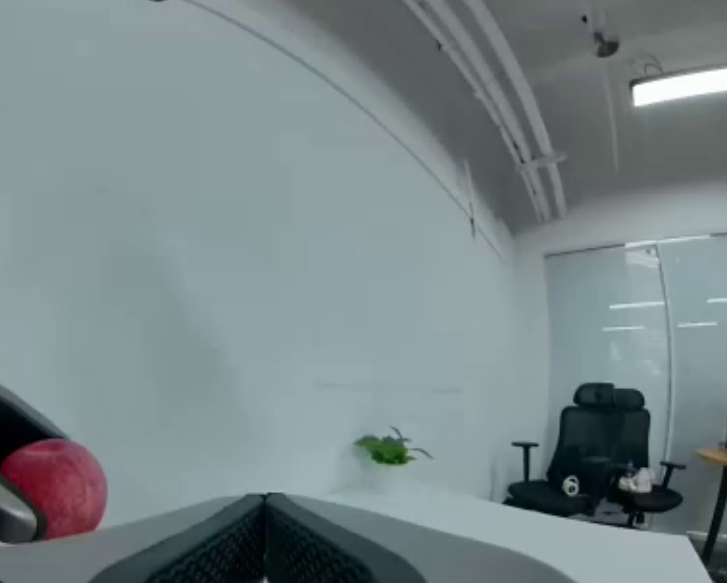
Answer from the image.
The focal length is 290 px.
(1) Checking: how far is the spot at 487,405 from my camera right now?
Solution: It's 186.9 cm away.
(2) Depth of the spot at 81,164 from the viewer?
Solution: I'd estimate 37.6 cm.
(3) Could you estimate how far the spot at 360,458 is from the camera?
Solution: About 81.8 cm.
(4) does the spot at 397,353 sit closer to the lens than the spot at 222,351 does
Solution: No.
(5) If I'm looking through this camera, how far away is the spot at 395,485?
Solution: Looks like 74.3 cm.
